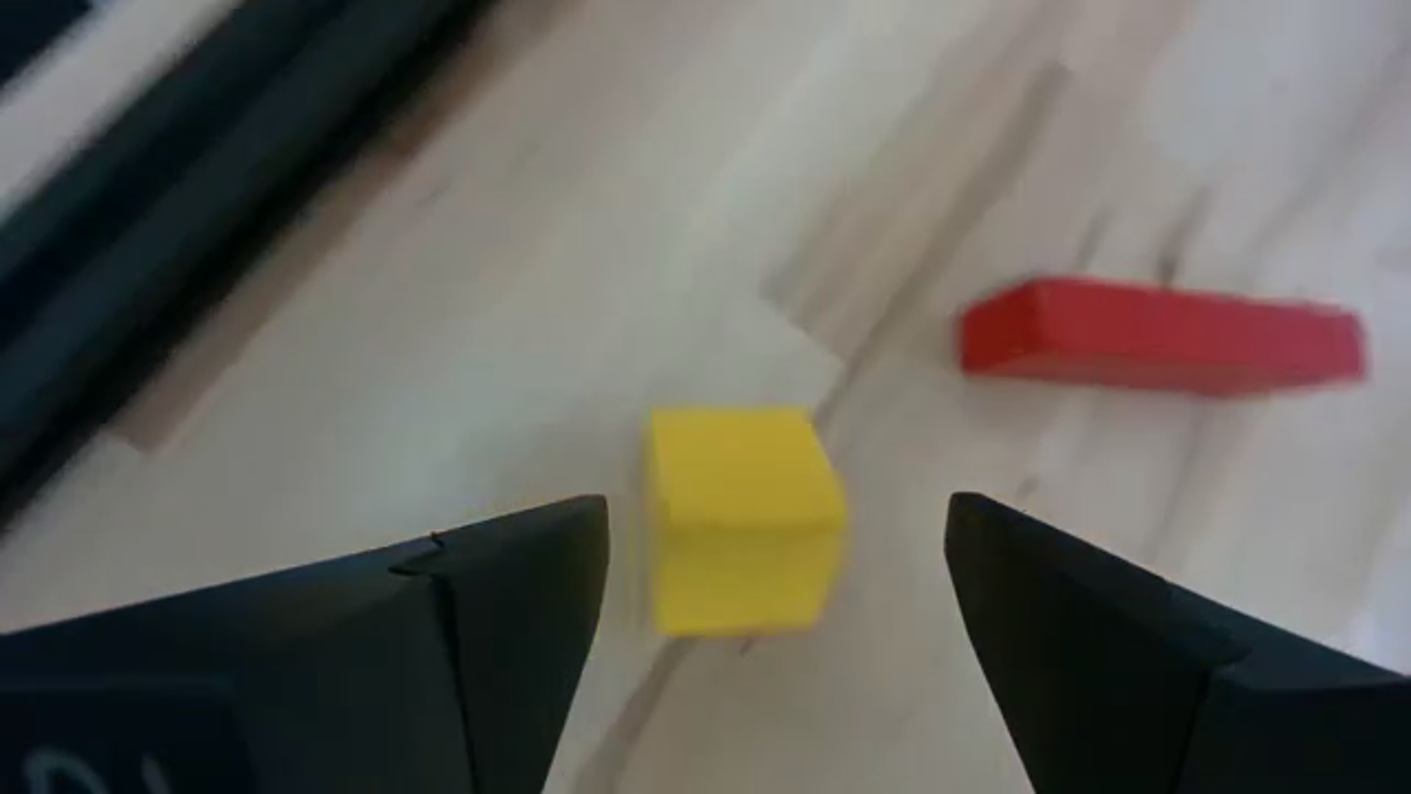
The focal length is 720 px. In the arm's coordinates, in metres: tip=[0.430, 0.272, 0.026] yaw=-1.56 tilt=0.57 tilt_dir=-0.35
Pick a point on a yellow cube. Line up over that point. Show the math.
Yellow cube: pixel (746, 506)
Spot straight below the gripper: (778, 528)
Offset right in the image ≈ -0.006 m
Offset up in the image ≈ 0.003 m
Image right, in the arm's axes = (cos(yaw), sin(yaw)) = (cos(-1.56), sin(-1.56)) = (0.011, -1.000)
Image up, in the arm's axes = (-sin(yaw), cos(yaw)) = (1.000, 0.011)
Move = offset right · image right + offset up · image up = -0.006 · (0.011, -1.000) + 0.003 · (1.000, 0.011) = (0.003, 0.006) m
New position = tip + move = (0.430, 0.272) + (0.003, 0.006) = (0.433, 0.278) m
Length of the move = √(0.003² + 0.006²) = 0.007 m
Lined up to begin with (within 0.02 m)? 0.007 < 0.02, so yes
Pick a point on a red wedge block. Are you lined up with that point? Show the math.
Red wedge block: pixel (1065, 329)
Spot straight below the gripper: (778, 528)
Offset right in the image ≈ 0.052 m
Offset up in the image ≈ 0.034 m
Image right, in the arm's axes = (cos(yaw), sin(yaw)) = (cos(-1.56), sin(-1.56)) = (0.011, -1.000)
Image up, in the arm's axes = (-sin(yaw), cos(yaw)) = (1.000, 0.011)
Move = offset right · image right + offset up · image up = 0.052 · (0.011, -1.000) + 0.034 · (1.000, 0.011) = (0.035, -0.052) m
New position = tip + move = (0.430, 0.272) + (0.035, -0.052) = (0.465, 0.220) m
Length of the move = √(0.035² + (-0.052)²) = 0.063 m
Lined up (within 0.02 m)? 0.063 ≥ 0.02, so no
